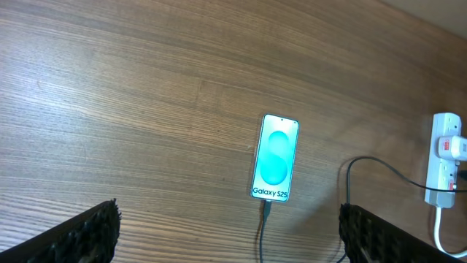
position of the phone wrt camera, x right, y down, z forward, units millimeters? (68, 69, 412)
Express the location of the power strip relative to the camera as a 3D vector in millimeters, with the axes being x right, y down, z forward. (449, 96, 505)
